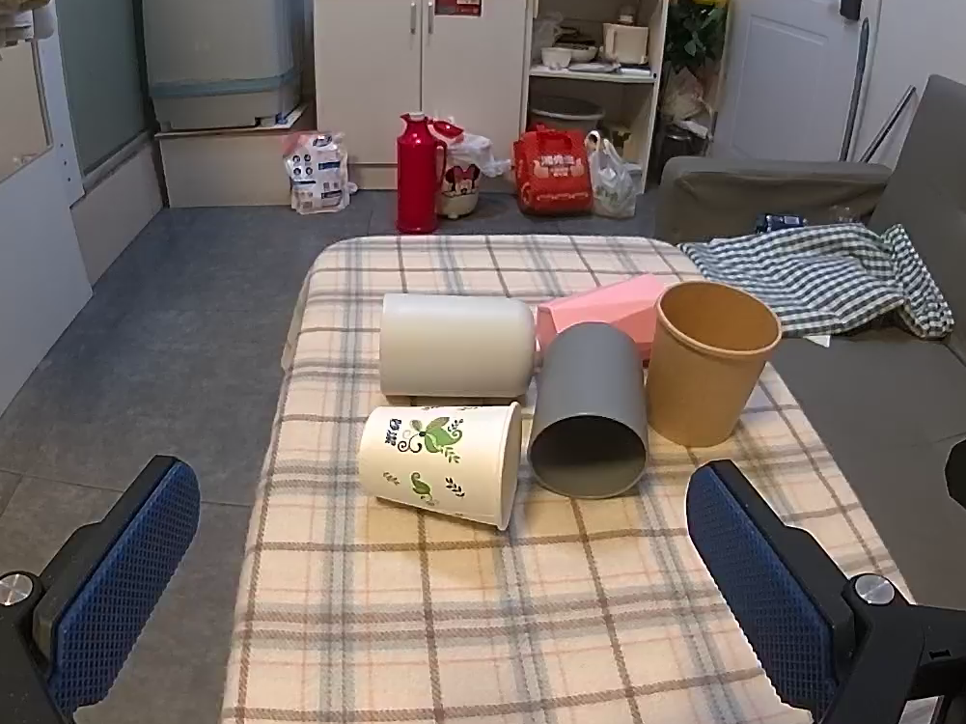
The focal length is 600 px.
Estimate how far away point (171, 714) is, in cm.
59.3
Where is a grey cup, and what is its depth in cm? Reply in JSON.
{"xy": [605, 354], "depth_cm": 36.4}
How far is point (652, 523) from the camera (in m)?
0.326
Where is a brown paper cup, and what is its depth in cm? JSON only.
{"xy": [706, 380], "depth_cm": 34.7}
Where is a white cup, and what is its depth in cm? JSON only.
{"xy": [450, 459], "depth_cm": 30.1}
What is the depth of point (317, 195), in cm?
191.8
